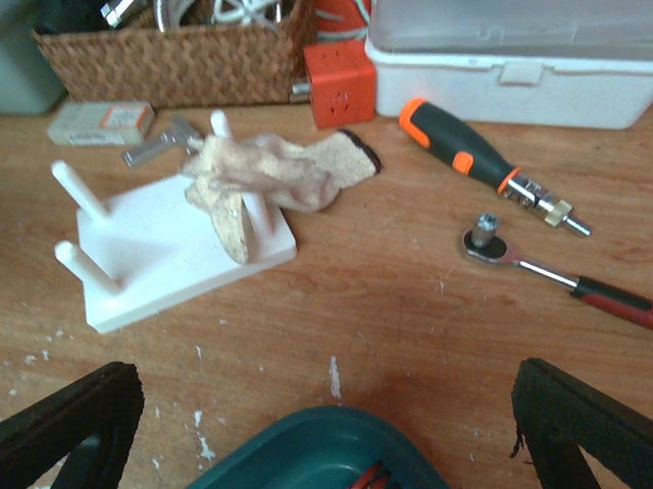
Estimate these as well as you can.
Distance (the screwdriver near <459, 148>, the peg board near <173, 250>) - 250 mm
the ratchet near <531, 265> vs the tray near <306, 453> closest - the tray
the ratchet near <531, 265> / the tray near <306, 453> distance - 201 mm
